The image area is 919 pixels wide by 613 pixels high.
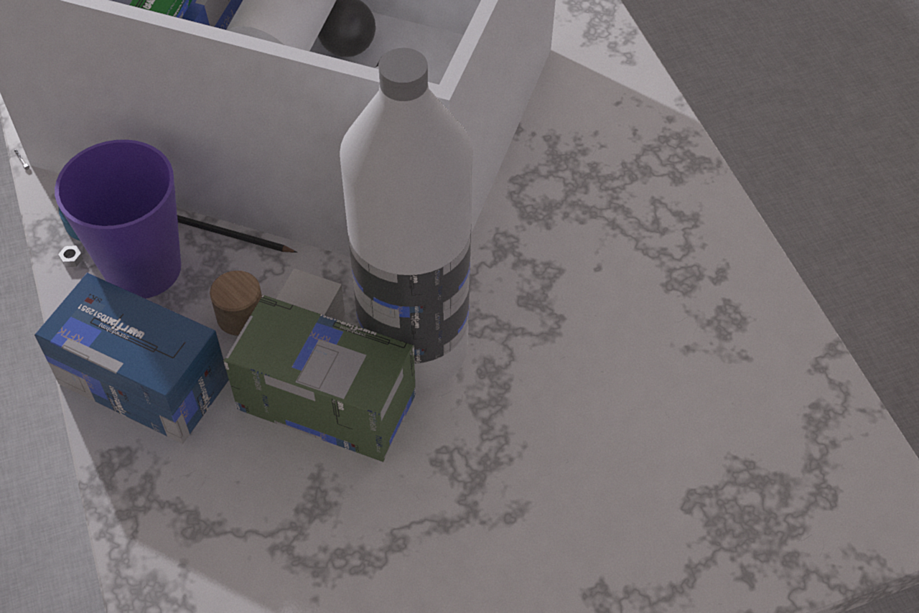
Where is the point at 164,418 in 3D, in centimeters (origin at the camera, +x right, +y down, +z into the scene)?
(-22.2, 8.5, 92.9)

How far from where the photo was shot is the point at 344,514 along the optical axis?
92.0cm

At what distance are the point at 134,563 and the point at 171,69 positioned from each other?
36.8cm

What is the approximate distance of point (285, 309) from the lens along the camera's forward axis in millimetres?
936

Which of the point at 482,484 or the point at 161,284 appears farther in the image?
the point at 161,284

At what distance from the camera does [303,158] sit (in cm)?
96.9

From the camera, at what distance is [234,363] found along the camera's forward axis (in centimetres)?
90.8

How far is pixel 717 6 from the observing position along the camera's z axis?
8.604 feet

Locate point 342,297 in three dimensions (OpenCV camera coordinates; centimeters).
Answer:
(-9.5, -0.7, 100.3)

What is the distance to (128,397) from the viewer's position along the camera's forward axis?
930 millimetres

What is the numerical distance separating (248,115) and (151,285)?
172 millimetres

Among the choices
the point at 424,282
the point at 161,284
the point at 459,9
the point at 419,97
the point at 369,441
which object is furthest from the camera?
the point at 459,9

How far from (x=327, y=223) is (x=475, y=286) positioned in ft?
0.443

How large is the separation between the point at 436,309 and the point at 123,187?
303 mm

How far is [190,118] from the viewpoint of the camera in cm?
97.7

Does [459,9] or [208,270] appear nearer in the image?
[208,270]

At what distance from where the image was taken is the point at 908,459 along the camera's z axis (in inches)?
37.41

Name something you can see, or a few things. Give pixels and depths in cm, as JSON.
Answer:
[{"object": "pencil", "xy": [234, 234], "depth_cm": 106.1}, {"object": "ball", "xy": [348, 29], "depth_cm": 114.8}]
